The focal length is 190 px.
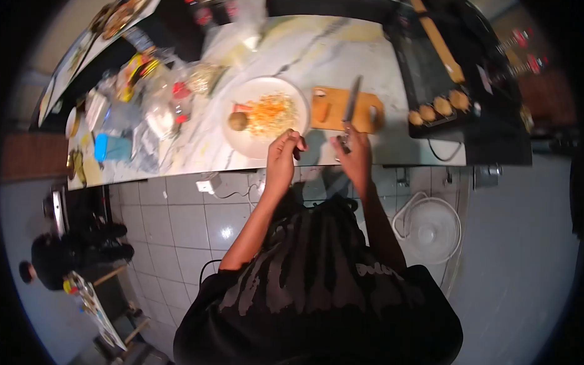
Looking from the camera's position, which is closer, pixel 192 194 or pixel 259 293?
pixel 259 293

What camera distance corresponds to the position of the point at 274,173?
33.3 cm

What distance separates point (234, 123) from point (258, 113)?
75mm

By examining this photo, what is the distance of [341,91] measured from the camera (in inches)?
21.15

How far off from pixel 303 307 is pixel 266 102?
514 millimetres

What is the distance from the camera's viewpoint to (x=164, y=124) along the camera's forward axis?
0.49 meters

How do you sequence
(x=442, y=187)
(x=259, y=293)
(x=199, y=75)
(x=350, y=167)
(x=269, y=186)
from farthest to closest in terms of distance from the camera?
(x=442, y=187) → (x=199, y=75) → (x=350, y=167) → (x=269, y=186) → (x=259, y=293)

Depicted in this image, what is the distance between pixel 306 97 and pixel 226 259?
489 millimetres

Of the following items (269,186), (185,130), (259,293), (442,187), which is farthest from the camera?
(442,187)

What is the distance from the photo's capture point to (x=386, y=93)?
0.55 m

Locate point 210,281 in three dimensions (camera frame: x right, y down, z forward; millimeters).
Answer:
(-169, 202, 331)

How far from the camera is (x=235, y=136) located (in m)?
0.55

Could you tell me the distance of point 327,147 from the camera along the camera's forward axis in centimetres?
55.0

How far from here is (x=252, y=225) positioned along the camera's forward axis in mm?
362

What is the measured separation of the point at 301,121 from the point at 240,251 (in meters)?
0.38

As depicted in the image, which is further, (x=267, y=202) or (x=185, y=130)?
(x=185, y=130)

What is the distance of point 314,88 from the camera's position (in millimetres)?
538

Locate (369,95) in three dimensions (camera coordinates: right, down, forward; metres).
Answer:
(0.245, -0.279, 0.535)

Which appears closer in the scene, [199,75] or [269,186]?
[269,186]

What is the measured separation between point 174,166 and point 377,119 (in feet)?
2.26

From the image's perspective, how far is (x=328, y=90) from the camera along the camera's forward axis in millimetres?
536

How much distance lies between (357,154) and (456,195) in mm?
1813

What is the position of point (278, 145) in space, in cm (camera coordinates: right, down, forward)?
(-2.4, -6.6, 33.9)
